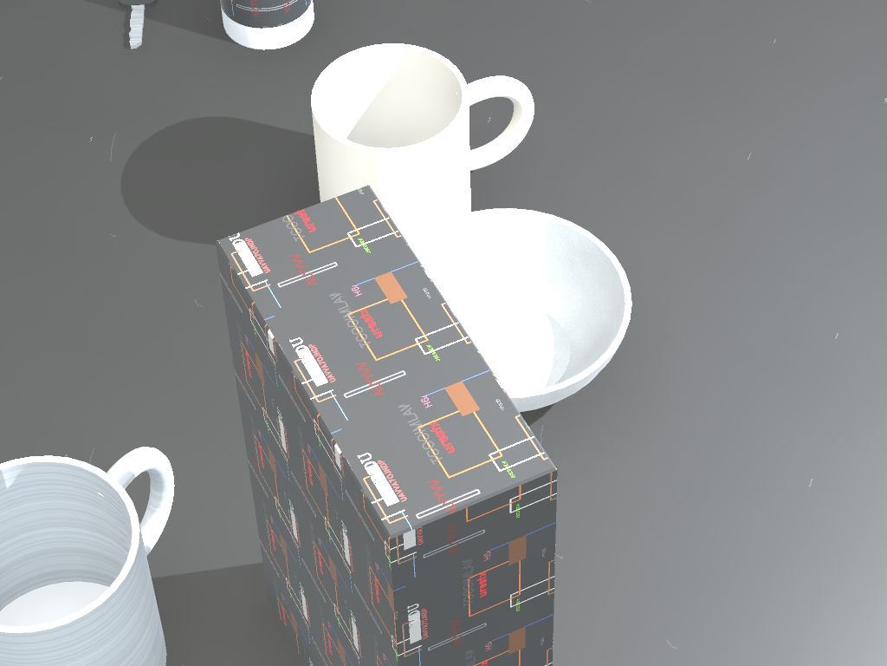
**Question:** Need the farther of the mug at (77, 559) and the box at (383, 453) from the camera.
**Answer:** mug

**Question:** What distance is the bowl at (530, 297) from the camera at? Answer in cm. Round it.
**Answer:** 106

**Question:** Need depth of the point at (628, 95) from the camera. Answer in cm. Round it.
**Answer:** 115

